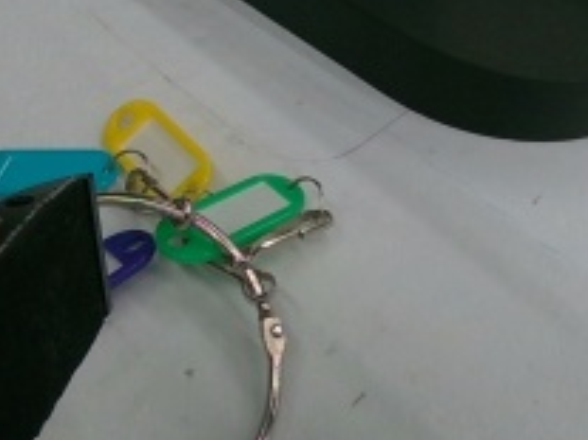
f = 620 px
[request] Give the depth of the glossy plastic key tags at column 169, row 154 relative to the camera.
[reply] That's 20.3 cm.
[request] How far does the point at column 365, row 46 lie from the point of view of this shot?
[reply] Approximately 21.6 cm.
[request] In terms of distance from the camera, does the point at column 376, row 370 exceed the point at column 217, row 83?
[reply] no
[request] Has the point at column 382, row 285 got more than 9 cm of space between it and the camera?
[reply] yes
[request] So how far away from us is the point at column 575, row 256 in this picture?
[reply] The depth is 18.8 cm.
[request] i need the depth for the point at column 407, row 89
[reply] 21.5 cm from the camera.
